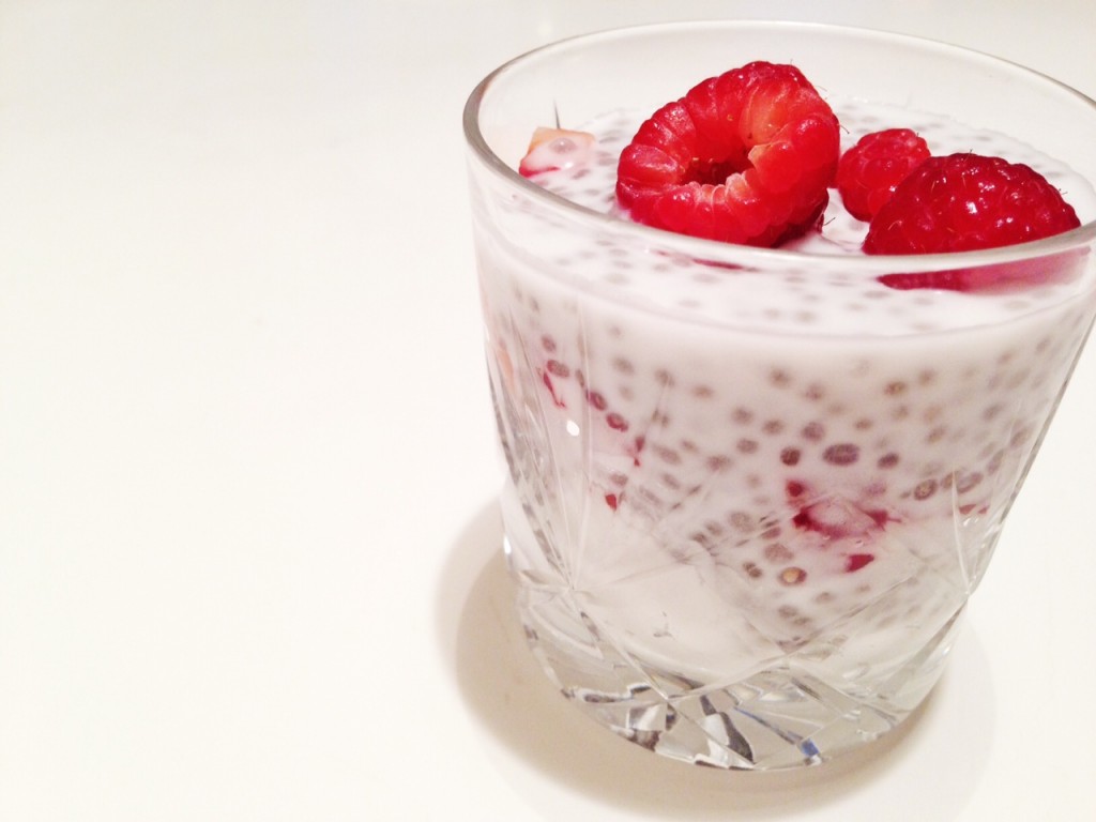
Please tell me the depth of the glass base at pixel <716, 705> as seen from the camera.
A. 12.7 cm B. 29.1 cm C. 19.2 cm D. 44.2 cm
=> C
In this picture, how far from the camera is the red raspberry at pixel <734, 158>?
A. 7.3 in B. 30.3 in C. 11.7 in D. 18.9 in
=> A
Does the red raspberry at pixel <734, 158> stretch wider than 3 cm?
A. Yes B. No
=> B
